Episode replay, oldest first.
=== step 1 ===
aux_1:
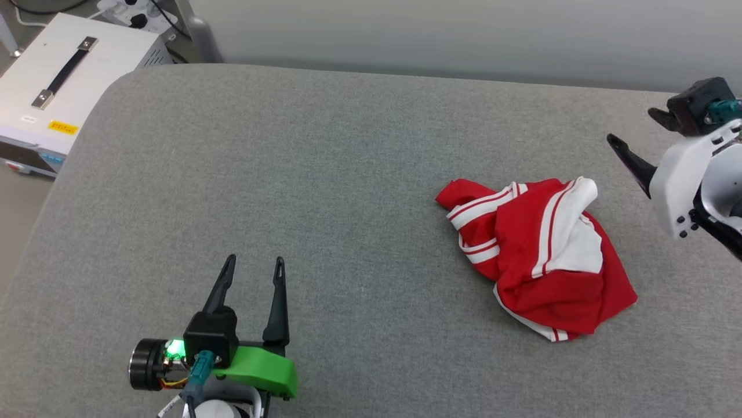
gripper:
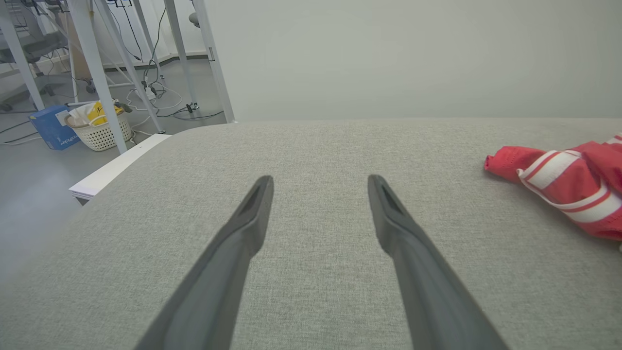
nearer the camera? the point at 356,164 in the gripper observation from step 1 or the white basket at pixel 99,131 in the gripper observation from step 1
the point at 356,164 in the gripper observation from step 1
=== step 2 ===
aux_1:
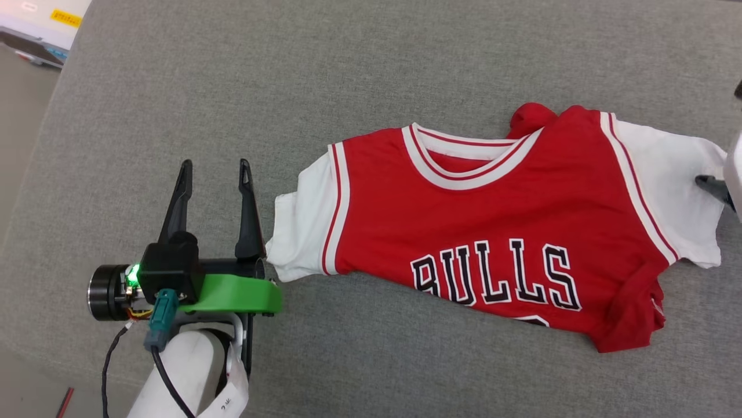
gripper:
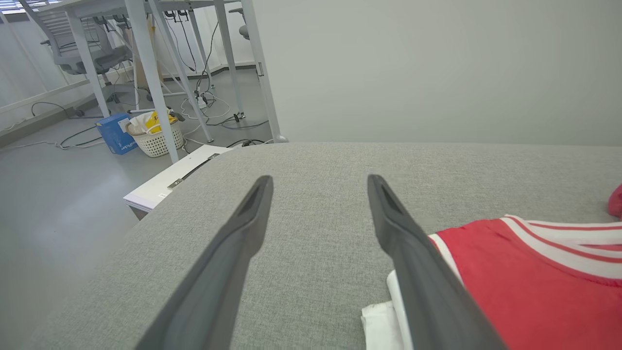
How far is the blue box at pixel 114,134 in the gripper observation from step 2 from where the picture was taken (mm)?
1295 millimeters
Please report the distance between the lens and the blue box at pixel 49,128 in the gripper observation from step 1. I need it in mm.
1141 millimeters
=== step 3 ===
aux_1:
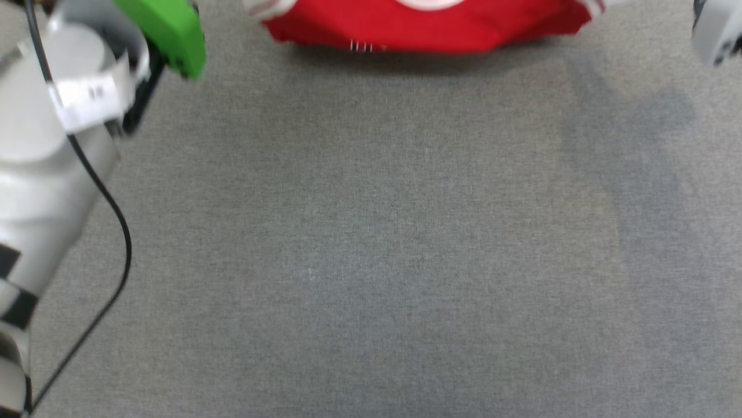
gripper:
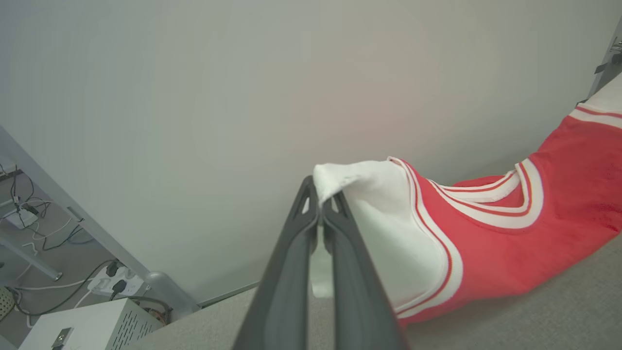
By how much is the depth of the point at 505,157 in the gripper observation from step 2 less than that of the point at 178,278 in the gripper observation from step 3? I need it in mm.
209 millimeters
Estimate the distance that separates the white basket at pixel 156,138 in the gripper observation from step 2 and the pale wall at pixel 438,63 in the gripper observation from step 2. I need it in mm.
1287 millimeters
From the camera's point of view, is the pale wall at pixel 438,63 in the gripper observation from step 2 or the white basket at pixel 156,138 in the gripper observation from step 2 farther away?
the white basket
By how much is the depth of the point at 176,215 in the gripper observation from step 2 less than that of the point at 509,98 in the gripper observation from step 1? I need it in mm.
283 millimeters
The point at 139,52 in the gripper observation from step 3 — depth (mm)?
292 millimeters
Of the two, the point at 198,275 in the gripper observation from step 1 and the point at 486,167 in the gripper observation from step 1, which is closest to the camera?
the point at 198,275 in the gripper observation from step 1
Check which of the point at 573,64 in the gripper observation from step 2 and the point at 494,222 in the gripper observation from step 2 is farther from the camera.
the point at 573,64 in the gripper observation from step 2
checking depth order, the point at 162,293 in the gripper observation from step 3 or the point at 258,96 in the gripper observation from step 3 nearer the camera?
the point at 258,96 in the gripper observation from step 3
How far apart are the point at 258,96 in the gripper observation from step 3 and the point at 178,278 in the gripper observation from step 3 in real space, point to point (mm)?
443 millimeters
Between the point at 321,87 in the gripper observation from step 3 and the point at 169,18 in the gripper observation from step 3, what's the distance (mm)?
220 millimeters
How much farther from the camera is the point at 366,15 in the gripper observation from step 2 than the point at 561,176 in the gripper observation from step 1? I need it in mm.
281 millimeters
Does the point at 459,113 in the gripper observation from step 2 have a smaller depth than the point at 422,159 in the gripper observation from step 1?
no
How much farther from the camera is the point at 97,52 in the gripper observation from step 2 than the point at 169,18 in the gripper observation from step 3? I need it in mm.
1527 millimeters
